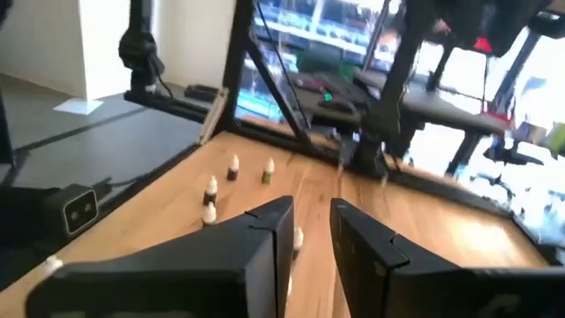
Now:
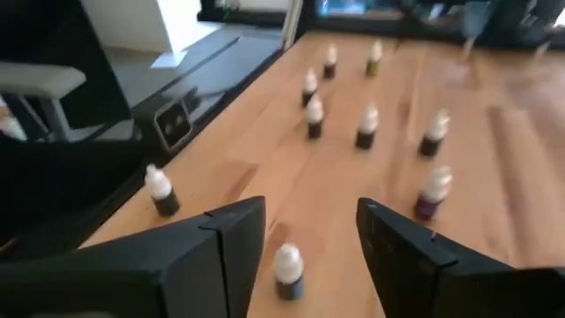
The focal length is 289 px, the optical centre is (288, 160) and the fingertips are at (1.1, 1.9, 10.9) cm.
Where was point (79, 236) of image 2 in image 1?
out of view
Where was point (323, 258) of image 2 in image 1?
out of view
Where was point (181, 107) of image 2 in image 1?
[93, 195]
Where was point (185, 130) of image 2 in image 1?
[91, 216]
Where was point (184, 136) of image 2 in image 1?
[89, 221]
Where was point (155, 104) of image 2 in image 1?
[68, 192]
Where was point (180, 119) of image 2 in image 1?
[89, 207]
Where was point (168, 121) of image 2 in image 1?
[76, 208]
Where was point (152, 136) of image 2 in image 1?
[56, 221]
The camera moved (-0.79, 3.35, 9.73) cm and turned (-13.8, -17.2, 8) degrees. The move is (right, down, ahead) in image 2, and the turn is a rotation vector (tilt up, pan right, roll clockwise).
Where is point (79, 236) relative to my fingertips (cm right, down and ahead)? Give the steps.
In image 1: out of view, so can't triangulate
Estimated depth ~ 23.4 cm
Right of the camera ~ -17.2 cm
Down from the camera ~ 6.2 cm
From the fingertips = (right, down, depth) - fingertips = (-17.2, 6.2, 23.4) - (1.1, 1.9, 10.9) = (-18.3, 4.3, 12.5) cm
Between the fingers? no
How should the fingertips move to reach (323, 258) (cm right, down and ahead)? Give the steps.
In image 1: out of view, so can't triangulate
Estimated depth ~ 21.3 cm
Right of the camera = (x - centre x) * depth / focal length = (323 - 288) * 21.3 / 289 = 2.6 cm
Down from the camera = (y - centre y) * depth / focal length = (258 - 160) * 21.3 / 289 = 7.2 cm
From the fingertips = (right, down, depth) - fingertips = (2.6, 7.2, 21.3) - (1.1, 1.9, 10.9) = (1.5, 5.3, 10.4) cm
Between the fingers? no
